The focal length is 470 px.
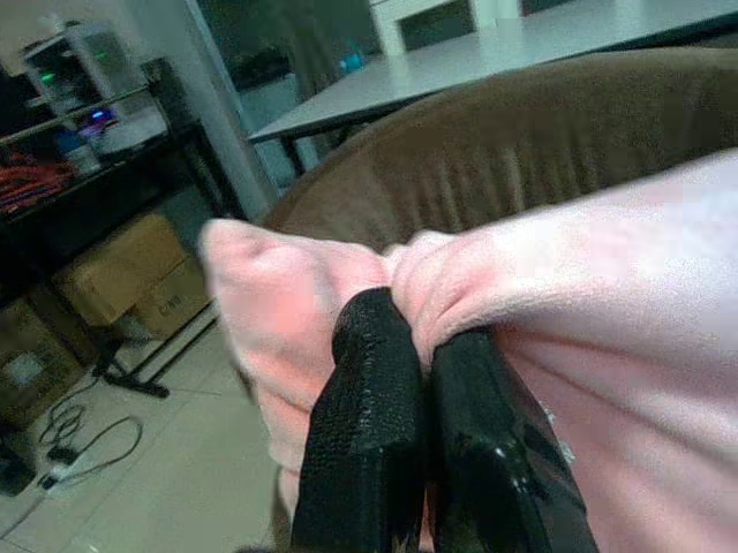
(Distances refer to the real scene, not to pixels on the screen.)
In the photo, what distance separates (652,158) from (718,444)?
615mm

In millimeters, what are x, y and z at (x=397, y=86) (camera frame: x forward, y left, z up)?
(975, -49, 413)

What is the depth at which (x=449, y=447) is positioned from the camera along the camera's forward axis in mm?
60

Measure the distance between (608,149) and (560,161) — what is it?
0.200ft

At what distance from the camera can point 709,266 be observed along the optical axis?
0.076 meters

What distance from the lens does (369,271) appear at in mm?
109

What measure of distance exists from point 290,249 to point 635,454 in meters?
0.086

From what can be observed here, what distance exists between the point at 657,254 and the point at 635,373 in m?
0.022

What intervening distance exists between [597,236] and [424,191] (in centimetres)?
64.5

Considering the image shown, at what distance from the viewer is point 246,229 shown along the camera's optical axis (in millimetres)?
116

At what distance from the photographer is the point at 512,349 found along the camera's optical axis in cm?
8.2

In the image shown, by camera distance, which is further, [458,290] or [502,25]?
[502,25]

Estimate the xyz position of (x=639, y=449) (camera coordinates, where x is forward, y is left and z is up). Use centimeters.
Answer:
(9.3, -5.3, -3.3)

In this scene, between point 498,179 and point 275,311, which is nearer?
point 275,311

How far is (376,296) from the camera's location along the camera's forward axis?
8.7 centimetres

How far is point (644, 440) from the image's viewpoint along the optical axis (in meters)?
0.092

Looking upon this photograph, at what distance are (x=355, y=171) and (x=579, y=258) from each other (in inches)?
26.60

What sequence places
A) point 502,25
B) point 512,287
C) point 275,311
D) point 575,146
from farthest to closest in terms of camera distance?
point 502,25
point 575,146
point 275,311
point 512,287

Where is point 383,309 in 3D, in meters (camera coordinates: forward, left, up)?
(0.081, -0.002, -0.005)

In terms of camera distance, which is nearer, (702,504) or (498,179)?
(702,504)

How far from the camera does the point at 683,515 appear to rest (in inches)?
3.69

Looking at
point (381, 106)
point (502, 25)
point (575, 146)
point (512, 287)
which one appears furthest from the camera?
point (502, 25)

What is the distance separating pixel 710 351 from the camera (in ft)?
0.254
